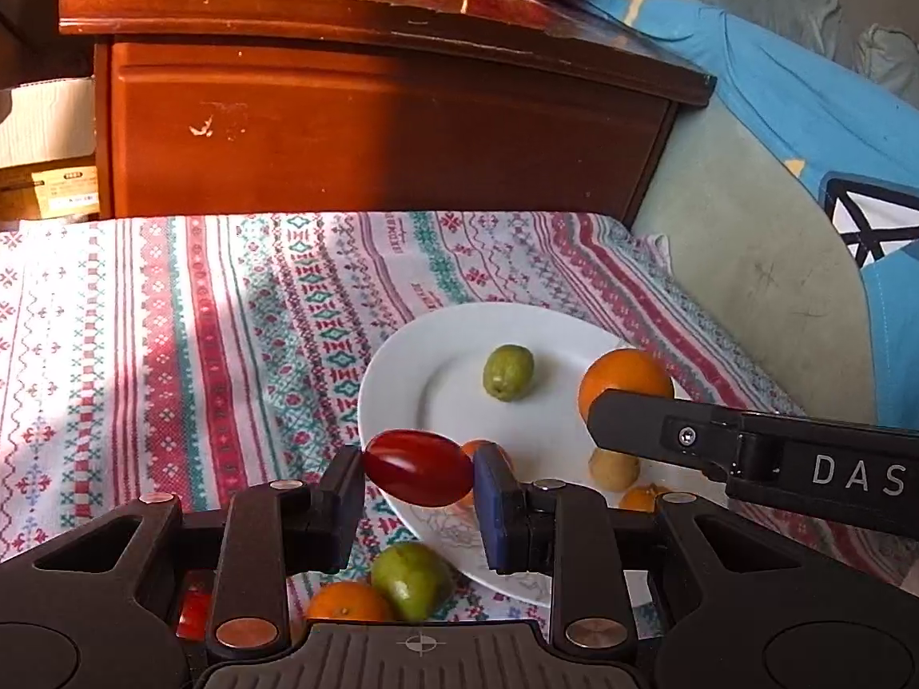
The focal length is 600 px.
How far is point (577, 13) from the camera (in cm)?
53.5
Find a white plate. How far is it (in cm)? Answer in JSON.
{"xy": [419, 382], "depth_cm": 31.3}
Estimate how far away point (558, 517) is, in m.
0.09
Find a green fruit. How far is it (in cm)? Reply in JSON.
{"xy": [406, 573], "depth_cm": 21.0}
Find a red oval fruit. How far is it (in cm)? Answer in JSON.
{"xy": [419, 468], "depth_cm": 14.4}
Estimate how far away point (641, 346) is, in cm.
39.8
